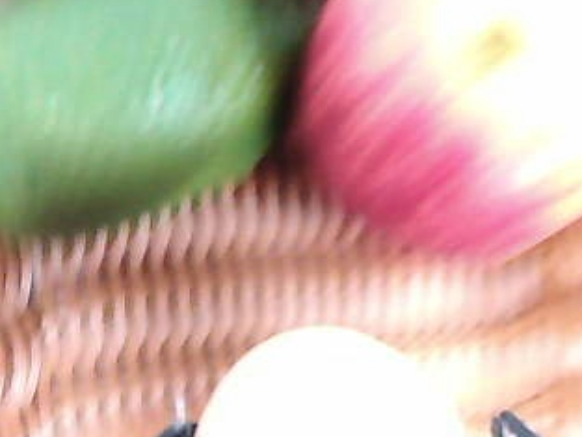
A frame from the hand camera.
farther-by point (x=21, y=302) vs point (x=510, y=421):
9 cm
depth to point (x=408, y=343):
22 cm
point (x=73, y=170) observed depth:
17 cm
